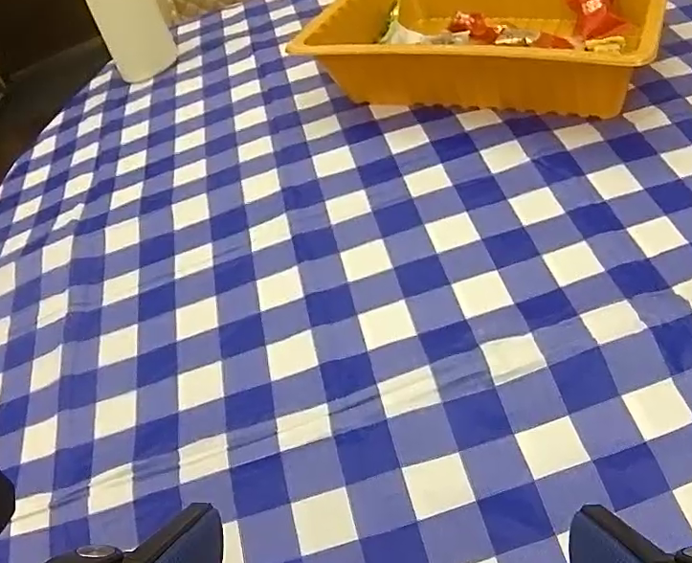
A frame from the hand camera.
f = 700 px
> Give the 3D distance separating point column 669, row 75 and point column 129, row 303.
43.7 centimetres
> Going by depth from the camera, is point column 129, row 303 the nearer one relative to point column 67, row 89? (Y/N)
Y
> Estimate depth: point column 646, row 101.
48.8 centimetres
> How far off is point column 133, row 440 from point column 646, row 101?
42.1 centimetres
> I'd like the distance from the camera to point column 190, row 126.
62.8 centimetres
